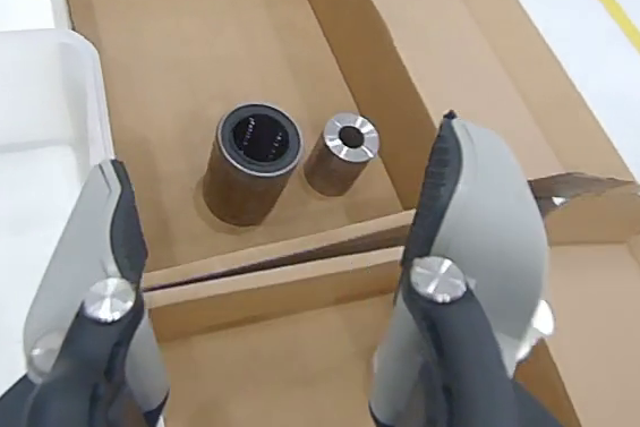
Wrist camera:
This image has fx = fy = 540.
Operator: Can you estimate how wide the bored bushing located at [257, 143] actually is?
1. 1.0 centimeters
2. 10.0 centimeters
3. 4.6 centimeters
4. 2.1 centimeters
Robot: 3
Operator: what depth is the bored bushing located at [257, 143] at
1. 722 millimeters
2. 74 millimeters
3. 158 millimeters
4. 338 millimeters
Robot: 4
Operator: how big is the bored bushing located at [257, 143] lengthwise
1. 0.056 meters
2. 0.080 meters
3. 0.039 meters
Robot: 2
